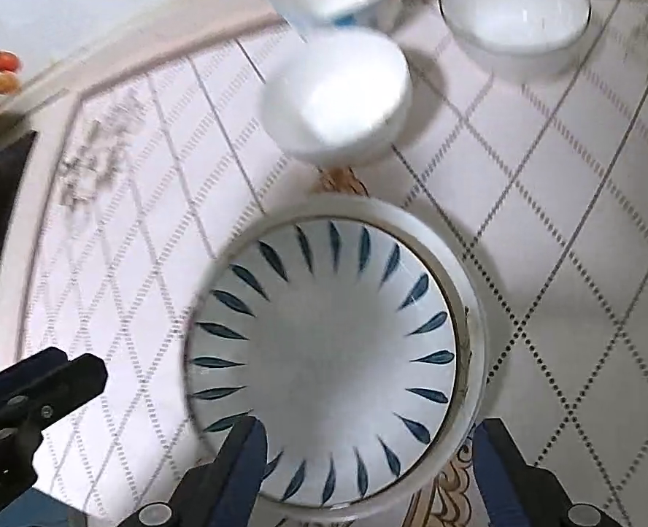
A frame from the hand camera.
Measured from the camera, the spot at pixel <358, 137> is 30 centimeters away.
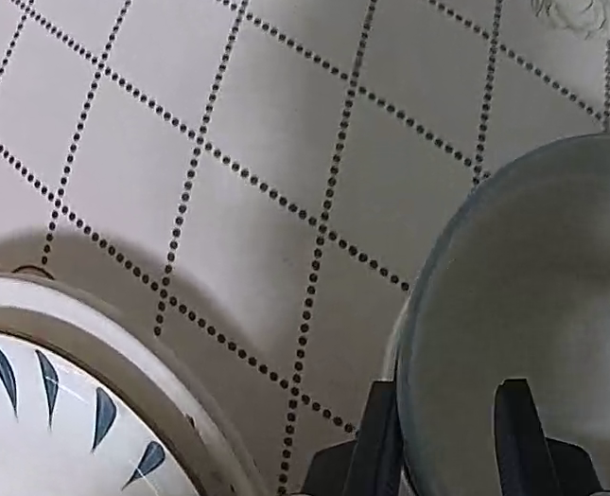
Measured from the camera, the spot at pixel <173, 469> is 17 centimeters away.
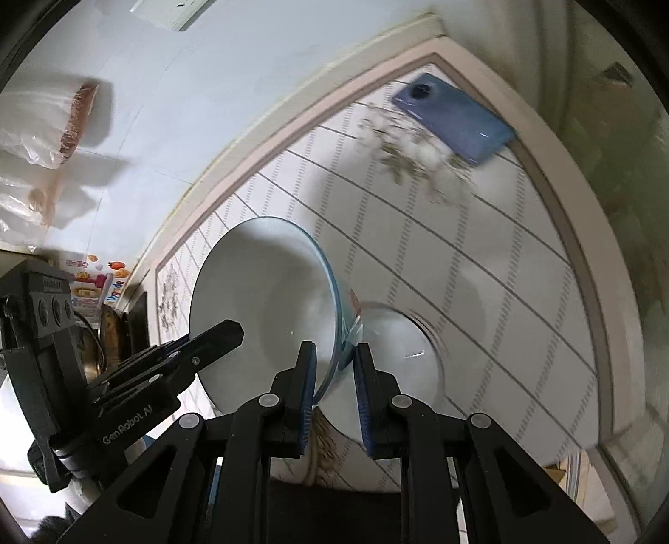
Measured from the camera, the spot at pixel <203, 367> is 12 centimeters away.
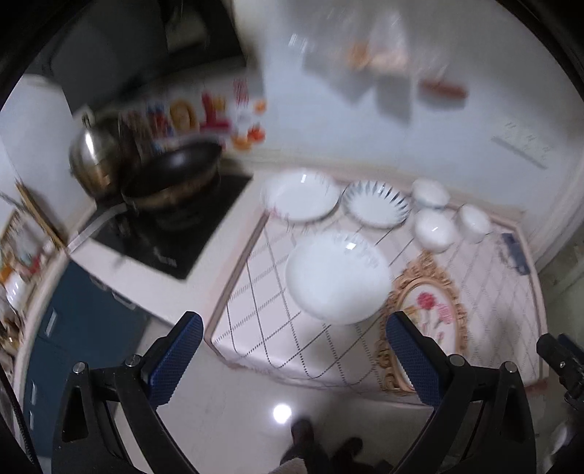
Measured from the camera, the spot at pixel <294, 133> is 63 centimeters away.
